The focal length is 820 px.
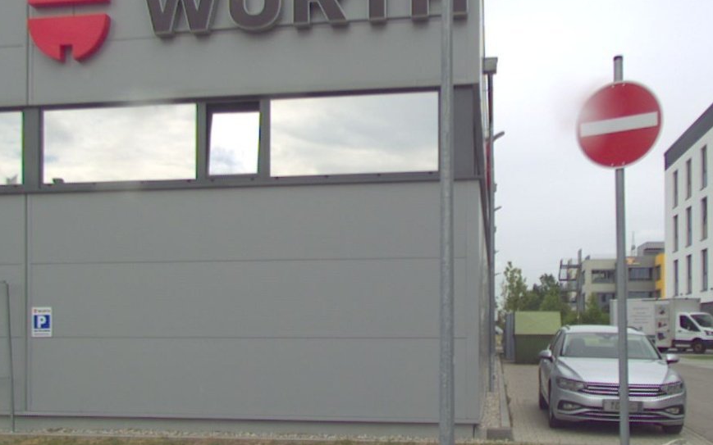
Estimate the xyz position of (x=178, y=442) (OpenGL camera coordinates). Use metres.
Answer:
(-2.09, -2.51, -9.39)

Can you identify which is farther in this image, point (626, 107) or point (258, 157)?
point (258, 157)

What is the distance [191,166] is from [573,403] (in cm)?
607

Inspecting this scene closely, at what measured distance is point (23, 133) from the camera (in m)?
11.6

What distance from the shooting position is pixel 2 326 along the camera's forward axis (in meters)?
11.3

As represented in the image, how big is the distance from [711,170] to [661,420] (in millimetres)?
43251

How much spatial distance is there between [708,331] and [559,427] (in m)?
33.4

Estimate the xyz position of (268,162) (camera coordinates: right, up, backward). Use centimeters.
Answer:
(-117, 76, -1105)

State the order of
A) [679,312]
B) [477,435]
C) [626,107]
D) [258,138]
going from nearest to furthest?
[626,107] → [477,435] → [258,138] → [679,312]

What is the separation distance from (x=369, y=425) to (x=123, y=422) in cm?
338

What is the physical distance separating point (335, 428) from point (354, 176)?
10.5 ft

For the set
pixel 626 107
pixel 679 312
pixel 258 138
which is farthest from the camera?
pixel 679 312

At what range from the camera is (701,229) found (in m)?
52.4

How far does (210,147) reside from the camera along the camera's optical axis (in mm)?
11306

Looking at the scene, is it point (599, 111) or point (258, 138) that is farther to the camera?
point (258, 138)

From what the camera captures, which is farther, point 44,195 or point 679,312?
point 679,312

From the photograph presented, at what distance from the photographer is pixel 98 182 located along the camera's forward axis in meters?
11.4

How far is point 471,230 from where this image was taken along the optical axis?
1037 cm

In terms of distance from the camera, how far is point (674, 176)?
61032mm

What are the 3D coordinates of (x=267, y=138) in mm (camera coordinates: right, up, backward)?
(-1184, 1077, -11140)

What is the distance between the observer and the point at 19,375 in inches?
439

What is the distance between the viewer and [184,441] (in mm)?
9546

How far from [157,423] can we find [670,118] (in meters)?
7.84
